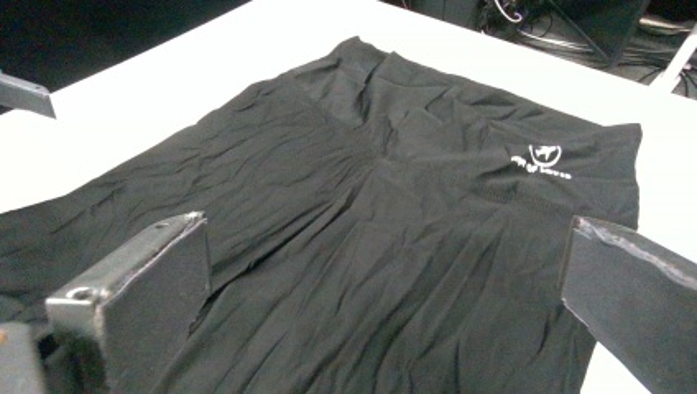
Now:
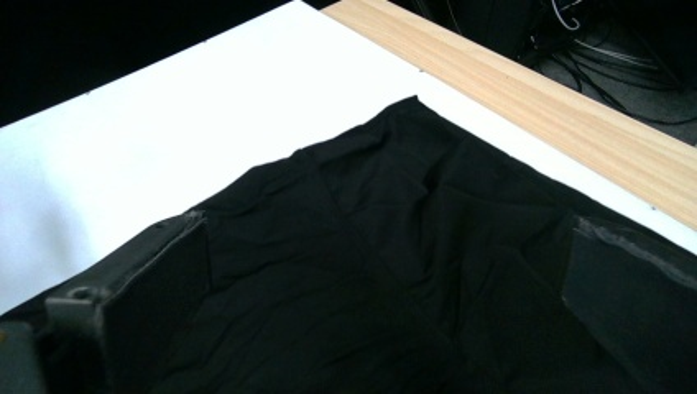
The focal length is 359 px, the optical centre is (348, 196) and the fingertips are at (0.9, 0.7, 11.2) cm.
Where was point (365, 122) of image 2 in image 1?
[326, 56]
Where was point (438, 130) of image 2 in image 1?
[373, 53]
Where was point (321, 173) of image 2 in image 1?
[295, 81]
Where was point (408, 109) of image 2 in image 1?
[352, 43]
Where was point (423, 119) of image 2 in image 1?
[361, 47]
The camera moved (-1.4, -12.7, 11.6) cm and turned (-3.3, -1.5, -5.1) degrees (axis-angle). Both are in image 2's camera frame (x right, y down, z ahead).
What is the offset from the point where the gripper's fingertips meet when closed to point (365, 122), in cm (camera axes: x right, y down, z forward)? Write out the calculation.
Match in image 1: (326, 56)
Lens distortion: small
Without the rotation = (326, 56) rotated by (3.3, 1.5, 5.1) degrees = (349, 31)
Parallax in y = 31 − 122 = -91 px
Pixels from centre = 31 − 196 = -165 px
Depth = (focal length × move down − pixels from centre × move ahead) / parallax = (359 × (-12.7) − (-165) × 11.6) / (-91) = (-4559.3 − (-1914)) / (-91) = -2645.3 / (-91) = 29.1 cm
Right of the camera = (x − centre x) × depth / focal length = (365 − 348) × 29.1 / 359 = 1.4 cm
Down from the camera = (y − centre y) × depth / focal length = (122 − 196) × 29.1 / 359 = -6.0 cm
Offset = (right, down, depth) − fingertips = (1.4, -6.0, 29.1) − (0.9, 0.7, 11.2) = (0.5, -6.7, 17.9) cm
Between the fingers? no
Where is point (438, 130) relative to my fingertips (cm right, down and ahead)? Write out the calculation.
Match in image 1: (373, 53)
Lens distortion: small
Without the rotation = (373, 53) rotated by (3.3, 1.5, 5.1) degrees = (397, 31)
Parallax in y = 31 − 130 = -99 px
Pixels from centre = 31 − 196 = -165 px
Depth = (focal length × move down − pixels from centre × move ahead) / parallax = (359 × (-12.7) − (-165) × 11.6) / (-99) = (-4559.3 − (-1914)) / (-99) = -2645.3 / (-99) = 26.7 cm
Right of the camera = (x − centre x) × depth / focal length = (438 − 348) × 26.7 / 359 = 6.7 cm
Down from the camera = (y − centre y) × depth / focal length = (130 − 196) × 26.7 / 359 = -4.9 cm
Offset = (right, down, depth) − fingertips = (6.7, -4.9, 26.7) − (0.9, 0.7, 11.2) = (5.8, -5.6, 15.5) cm
Between the fingers? no
